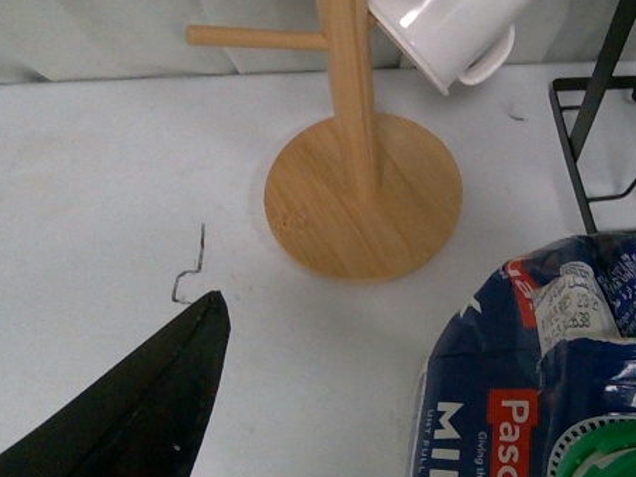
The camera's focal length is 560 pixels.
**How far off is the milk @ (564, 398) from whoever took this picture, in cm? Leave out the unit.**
10.6

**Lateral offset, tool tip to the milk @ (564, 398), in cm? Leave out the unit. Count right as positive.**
+2.3

